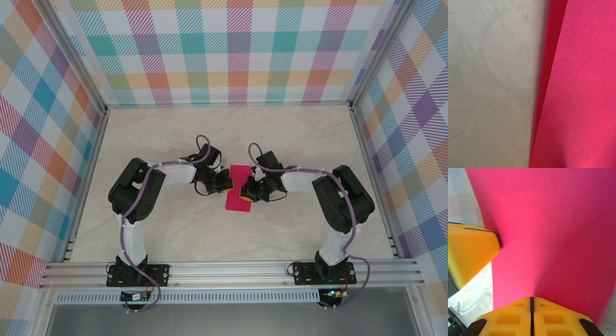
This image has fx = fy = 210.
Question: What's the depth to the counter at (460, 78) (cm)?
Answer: 4.8

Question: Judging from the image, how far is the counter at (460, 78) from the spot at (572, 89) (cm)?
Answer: 3.3

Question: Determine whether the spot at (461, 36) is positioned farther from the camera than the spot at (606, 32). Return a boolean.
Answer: False

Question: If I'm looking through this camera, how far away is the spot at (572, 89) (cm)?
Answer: 6.6

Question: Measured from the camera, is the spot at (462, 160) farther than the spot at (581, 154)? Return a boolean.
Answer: False

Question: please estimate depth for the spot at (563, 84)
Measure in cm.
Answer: 6.4

